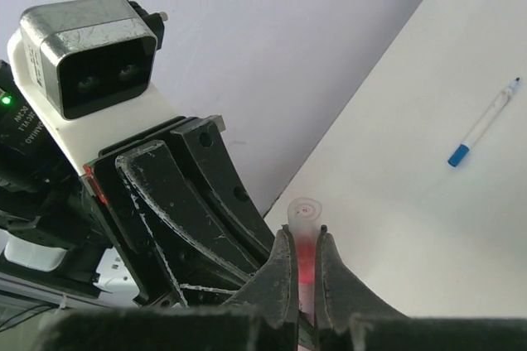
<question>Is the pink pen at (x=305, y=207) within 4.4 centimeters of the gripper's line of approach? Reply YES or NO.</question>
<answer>YES.</answer>
